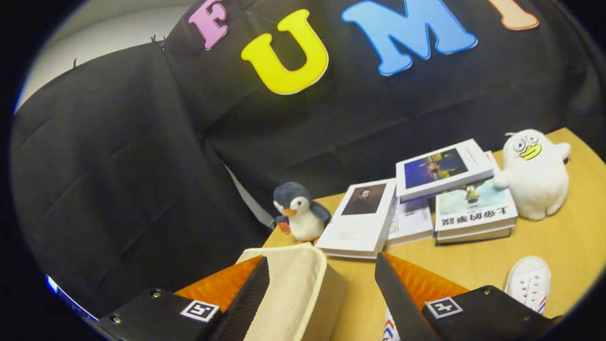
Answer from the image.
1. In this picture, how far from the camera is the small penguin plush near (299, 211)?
I'd estimate 57.1 cm.
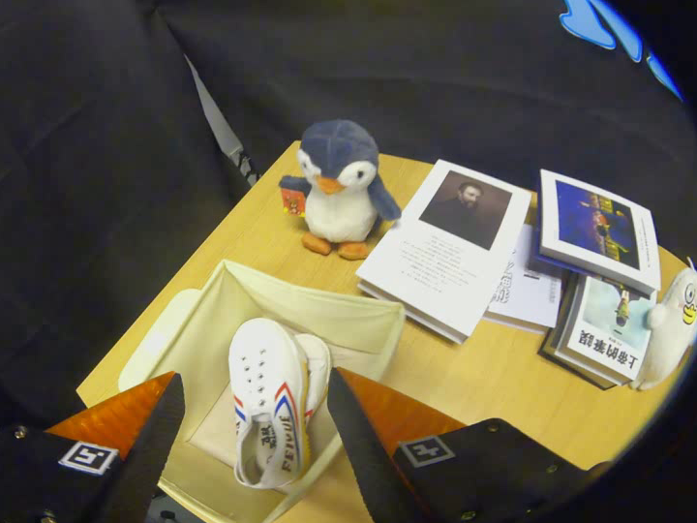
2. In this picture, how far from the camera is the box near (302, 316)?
I'd estimate 33.9 cm.
